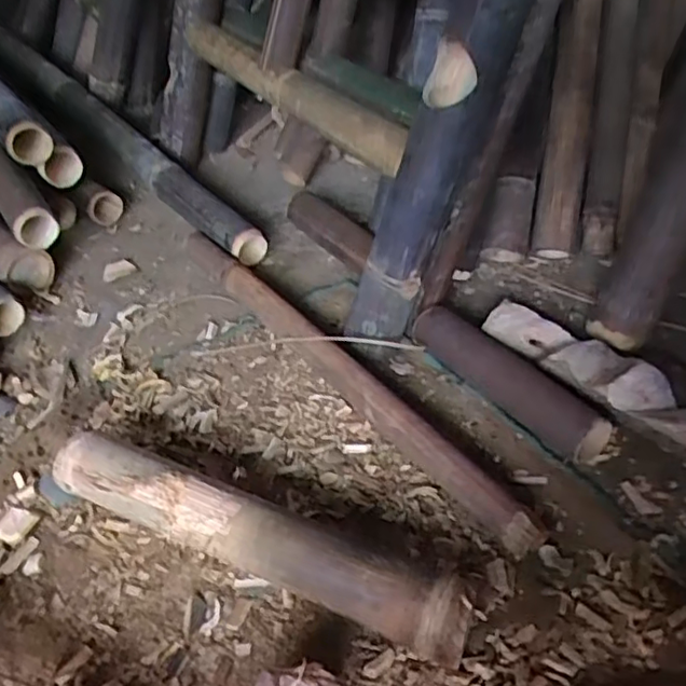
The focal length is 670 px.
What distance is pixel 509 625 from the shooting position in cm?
55.0

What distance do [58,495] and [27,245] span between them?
39.1 centimetres

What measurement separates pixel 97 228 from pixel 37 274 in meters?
0.164

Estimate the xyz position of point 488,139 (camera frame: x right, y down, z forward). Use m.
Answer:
(0.157, -0.220, 0.718)

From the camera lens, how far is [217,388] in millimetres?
777

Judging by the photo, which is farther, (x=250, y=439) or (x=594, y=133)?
(x=594, y=133)

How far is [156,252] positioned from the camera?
1004 mm

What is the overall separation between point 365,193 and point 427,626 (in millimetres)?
811

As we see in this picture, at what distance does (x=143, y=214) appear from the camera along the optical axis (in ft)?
3.599

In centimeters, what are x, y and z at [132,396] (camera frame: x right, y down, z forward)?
(-24.4, 6.2, 77.1)

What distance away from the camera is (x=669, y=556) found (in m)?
0.588

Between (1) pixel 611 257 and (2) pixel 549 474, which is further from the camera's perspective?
(1) pixel 611 257

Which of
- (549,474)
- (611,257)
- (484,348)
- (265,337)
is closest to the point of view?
(549,474)

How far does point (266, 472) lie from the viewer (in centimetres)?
68.9

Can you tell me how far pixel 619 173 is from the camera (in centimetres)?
98.4

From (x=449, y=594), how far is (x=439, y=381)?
30.3 cm

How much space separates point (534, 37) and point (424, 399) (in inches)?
15.31

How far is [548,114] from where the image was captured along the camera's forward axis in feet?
2.880

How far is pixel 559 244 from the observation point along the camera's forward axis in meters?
0.907

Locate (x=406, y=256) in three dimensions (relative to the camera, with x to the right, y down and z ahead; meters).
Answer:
(0.069, -0.095, 0.729)

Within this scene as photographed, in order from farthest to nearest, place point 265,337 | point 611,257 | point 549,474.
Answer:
point 611,257 → point 265,337 → point 549,474

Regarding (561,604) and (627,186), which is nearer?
(561,604)

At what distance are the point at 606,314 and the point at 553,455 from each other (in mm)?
195
